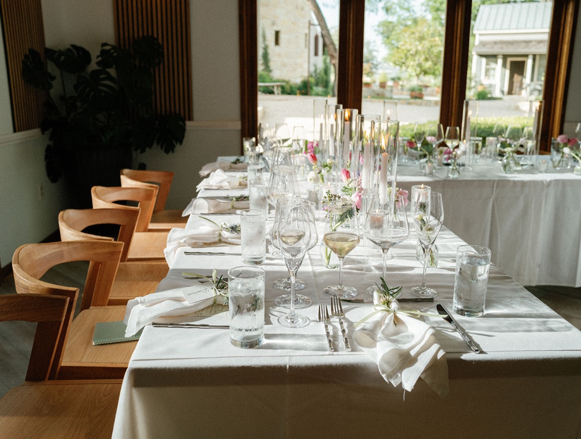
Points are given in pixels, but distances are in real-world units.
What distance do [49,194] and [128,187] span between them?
2287mm

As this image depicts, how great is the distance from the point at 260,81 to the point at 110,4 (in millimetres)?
1608

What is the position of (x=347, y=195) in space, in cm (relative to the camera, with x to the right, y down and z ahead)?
(23, -10, 214)

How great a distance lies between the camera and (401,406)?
3.65ft

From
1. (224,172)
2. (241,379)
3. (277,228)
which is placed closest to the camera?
(241,379)

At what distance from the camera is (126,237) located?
2527mm

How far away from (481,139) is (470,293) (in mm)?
3164

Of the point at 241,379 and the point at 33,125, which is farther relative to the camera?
the point at 33,125

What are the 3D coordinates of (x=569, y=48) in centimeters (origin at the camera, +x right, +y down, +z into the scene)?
(296, -182, 568)

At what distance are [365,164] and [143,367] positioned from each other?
1180 millimetres

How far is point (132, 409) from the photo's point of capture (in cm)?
107

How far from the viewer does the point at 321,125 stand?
312 centimetres

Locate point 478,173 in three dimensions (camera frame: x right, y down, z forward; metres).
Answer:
(1.32, -0.32, 3.74)

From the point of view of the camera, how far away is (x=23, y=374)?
2660 millimetres

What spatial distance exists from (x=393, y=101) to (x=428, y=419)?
16.5 feet

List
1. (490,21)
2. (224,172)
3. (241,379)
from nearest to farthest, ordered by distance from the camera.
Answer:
1. (241,379)
2. (224,172)
3. (490,21)

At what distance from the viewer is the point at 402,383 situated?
1072 mm

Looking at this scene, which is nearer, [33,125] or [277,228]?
[277,228]

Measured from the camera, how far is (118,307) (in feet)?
6.88

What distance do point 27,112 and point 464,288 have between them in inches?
169

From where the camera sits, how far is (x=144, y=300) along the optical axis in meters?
1.33

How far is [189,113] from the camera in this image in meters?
5.37

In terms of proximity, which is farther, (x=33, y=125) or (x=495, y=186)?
(x=33, y=125)
